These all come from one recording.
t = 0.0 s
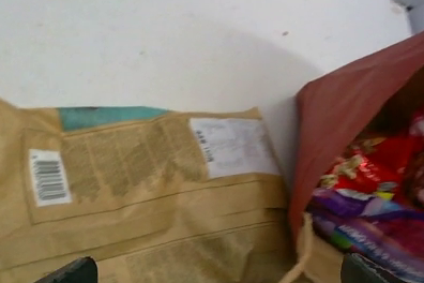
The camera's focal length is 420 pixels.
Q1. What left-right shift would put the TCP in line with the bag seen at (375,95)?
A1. 11.9 cm right.

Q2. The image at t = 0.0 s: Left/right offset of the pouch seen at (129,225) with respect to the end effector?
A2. 7.3 cm left.

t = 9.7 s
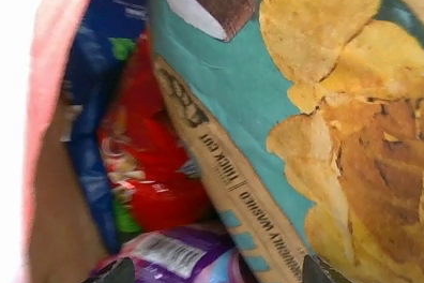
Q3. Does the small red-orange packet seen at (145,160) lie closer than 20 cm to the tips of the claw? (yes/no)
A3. Yes.

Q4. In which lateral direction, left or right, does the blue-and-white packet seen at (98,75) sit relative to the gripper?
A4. Left.

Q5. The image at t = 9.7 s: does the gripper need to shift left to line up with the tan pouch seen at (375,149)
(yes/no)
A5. No.

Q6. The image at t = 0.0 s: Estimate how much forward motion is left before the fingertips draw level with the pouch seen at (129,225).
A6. About 10.7 cm.

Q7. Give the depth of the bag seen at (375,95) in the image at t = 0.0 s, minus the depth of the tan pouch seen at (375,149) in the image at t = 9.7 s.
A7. 24.0 cm.

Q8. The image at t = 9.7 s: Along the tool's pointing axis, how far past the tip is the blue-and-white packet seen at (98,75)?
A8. About 12.4 cm.

